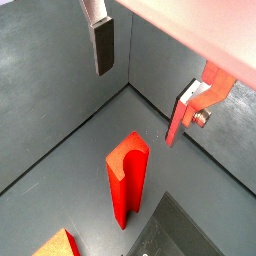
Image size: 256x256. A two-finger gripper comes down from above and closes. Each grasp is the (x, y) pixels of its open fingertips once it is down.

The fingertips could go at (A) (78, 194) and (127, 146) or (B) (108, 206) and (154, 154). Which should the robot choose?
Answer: B

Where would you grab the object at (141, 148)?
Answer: [[96, 158], [159, 186]]

